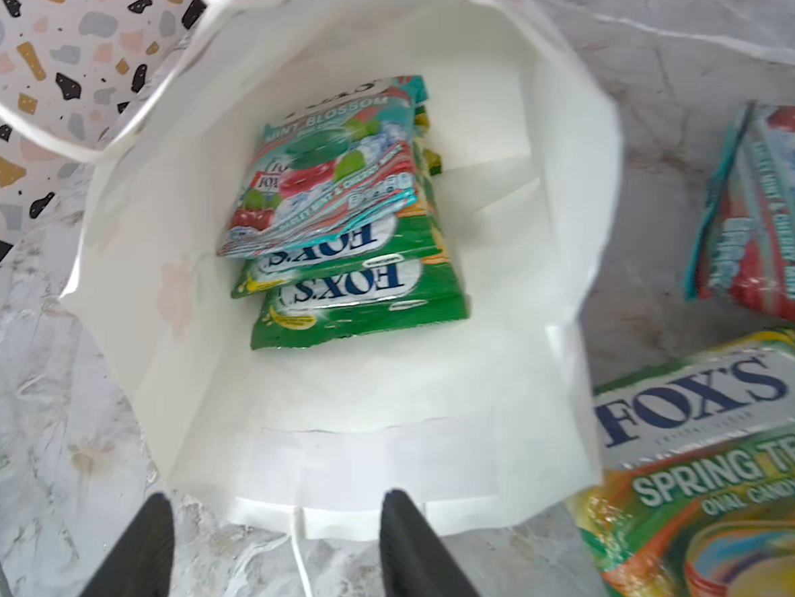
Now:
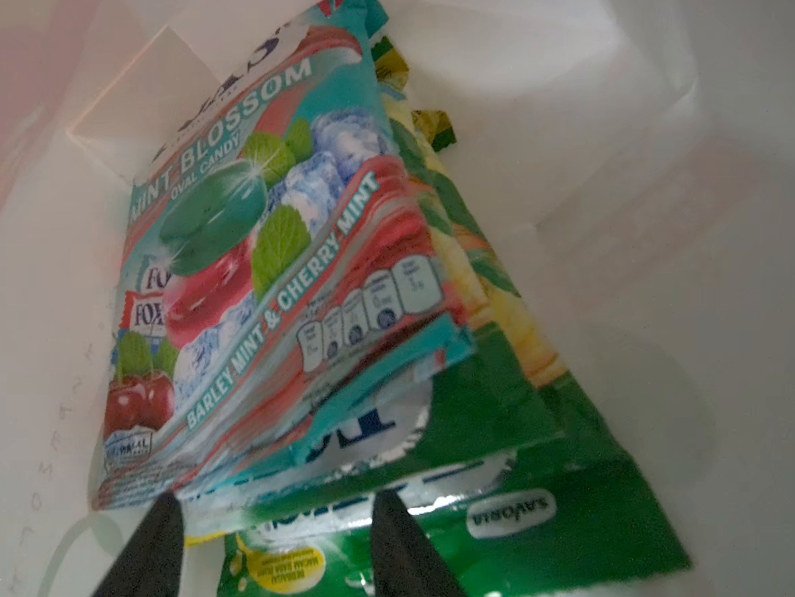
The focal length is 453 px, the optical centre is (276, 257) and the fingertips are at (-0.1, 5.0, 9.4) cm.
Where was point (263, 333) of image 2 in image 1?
[331, 196]
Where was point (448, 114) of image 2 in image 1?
[441, 159]
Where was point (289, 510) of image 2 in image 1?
[313, 275]
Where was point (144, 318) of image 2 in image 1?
[265, 184]
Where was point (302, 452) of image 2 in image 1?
[338, 235]
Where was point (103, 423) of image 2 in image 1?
[229, 223]
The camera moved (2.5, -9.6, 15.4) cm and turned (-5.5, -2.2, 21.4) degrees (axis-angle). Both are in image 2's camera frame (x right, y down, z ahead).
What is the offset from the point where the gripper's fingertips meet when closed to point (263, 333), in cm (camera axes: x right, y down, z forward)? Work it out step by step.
Same point in image 1: (331, 196)
Lens distortion: small
Corrected for the turn = (331, 196) rotated by (5.5, 2.2, -21.4) degrees = (315, 132)
Shift in y = 132 - 333 = -201 px
Pixels from centre = 132 - 257 = -125 px
Depth = (focal length * move down - pixels from centre * move ahead) / shift = (453 * (-9.6) - (-125) * 15.4) / (-201) = (-4348.8 - (-1925)) / (-201) = -2423.8 / (-201) = 12.1 cm
Right of the camera = (x - centre x) * depth / focal length = (263 - 276) * 12.1 / 453 = -0.3 cm
Down from the camera = (y - centre y) * depth / focal length = (333 - 257) * 12.1 / 453 = 2.0 cm
From the fingertips = (right, down, depth) - fingertips = (-0.3, 2.0, 12.1) - (-0.1, 5.0, 9.4) = (-0.2, -3.0, 2.7) cm
Would closing now pinch that exact spot? no
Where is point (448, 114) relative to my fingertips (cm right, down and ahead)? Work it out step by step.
Same point in image 1: (441, 159)
Lens distortion: small
Corrected for the turn = (441, 159) rotated by (5.5, 2.2, -21.4) degrees = (408, 52)
Shift in y = 52 - 114 = -62 px
Pixels from centre = 52 - 257 = -205 px
Depth = (focal length * move down - pixels from centre * move ahead) / shift = (453 * (-9.6) - (-205) * 15.4) / (-62) = (-4348.8 - (-3157)) / (-62) = -1191.8 / (-62) = 19.2 cm
Right of the camera ~ 7.3 cm
Down from the camera ~ -5.7 cm
From the fingertips = (right, down, depth) - fingertips = (7.3, -5.7, 19.2) - (-0.1, 5.0, 9.4) = (7.4, -10.7, 9.8) cm
Would closing now pinch that exact spot? no
